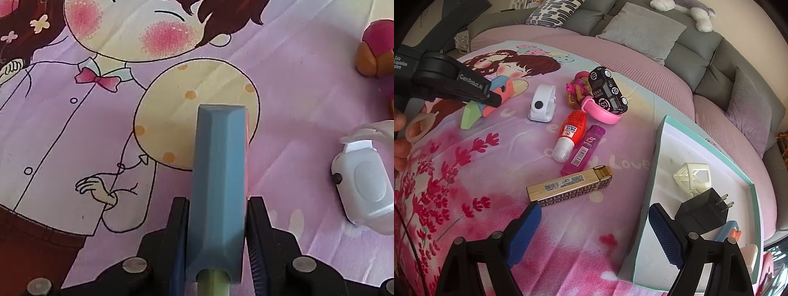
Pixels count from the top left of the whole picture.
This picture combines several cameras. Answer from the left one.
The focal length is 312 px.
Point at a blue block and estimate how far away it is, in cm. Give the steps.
Pixel: (218, 184)
Edge pixels: (187, 235), (244, 238)
Size in the image = sqrt((244 - 187)**2 + (238 - 235)**2) = 57 px
Physical size ~ 1.8 cm
Depth = focal length * physical size / size in the image = 312 * 1.8 / 57 = 9.9 cm
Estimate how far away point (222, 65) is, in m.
0.17
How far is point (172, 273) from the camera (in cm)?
7.7
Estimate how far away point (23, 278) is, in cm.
10.2
